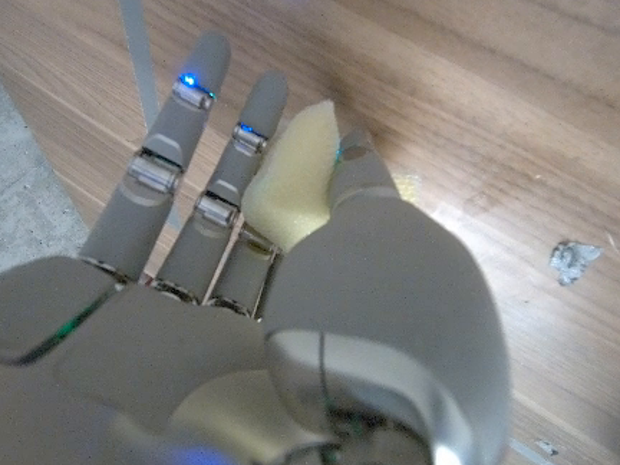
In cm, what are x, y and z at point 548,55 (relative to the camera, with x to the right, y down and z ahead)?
(7.8, -5.4, 11.3)

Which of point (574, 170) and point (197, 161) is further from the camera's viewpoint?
point (197, 161)

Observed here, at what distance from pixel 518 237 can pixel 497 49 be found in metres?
0.086

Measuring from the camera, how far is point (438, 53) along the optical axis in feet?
0.413

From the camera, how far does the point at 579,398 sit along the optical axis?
22.9cm

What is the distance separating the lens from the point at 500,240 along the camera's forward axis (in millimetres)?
172

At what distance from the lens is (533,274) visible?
0.177 metres

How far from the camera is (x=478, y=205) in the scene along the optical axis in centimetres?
16.3

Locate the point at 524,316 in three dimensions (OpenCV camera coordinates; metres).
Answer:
(0.125, 0.046, 0.200)

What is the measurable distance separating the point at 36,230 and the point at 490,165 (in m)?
0.555

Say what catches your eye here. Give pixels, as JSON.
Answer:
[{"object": "pale yellow sponge", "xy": [294, 175]}]

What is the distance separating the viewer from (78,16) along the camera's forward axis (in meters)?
0.195

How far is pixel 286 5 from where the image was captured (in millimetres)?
137

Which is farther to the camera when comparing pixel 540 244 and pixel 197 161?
pixel 197 161

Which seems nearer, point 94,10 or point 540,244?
point 540,244

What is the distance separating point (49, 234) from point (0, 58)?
26.7 centimetres

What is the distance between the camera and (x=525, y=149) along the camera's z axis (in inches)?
5.38

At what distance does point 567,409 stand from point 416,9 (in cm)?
27.0
